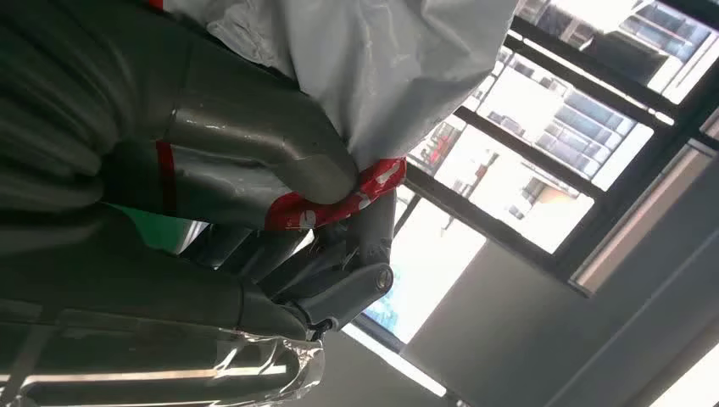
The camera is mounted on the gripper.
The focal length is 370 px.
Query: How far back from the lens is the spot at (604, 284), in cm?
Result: Estimated at 177.5 cm.
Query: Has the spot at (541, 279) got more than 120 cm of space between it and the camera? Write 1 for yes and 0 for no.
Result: 1
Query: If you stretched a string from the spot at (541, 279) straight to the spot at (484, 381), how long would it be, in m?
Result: 0.612 m
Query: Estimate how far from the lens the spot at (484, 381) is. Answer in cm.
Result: Roughly 189.5 cm from the viewpoint.
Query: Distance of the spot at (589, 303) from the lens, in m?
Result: It's 1.789 m away.
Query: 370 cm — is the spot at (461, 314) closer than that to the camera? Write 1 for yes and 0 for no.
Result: 1
